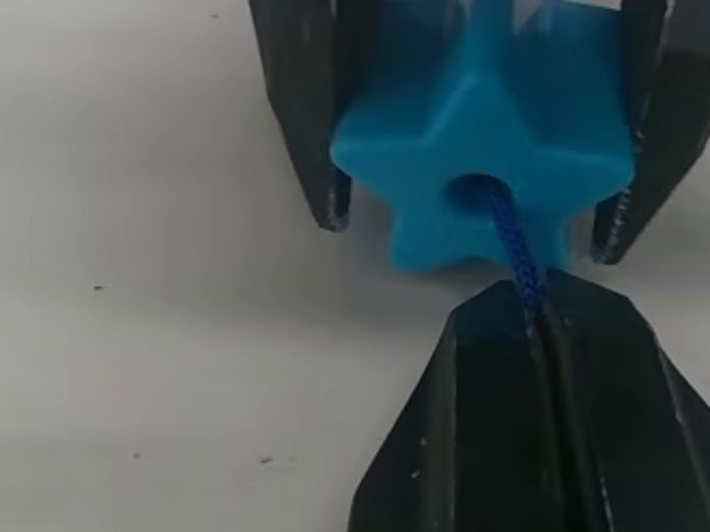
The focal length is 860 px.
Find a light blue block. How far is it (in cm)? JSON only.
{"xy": [489, 119], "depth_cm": 8.4}
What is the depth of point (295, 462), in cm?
9.0
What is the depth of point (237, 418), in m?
0.092
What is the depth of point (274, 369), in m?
0.095
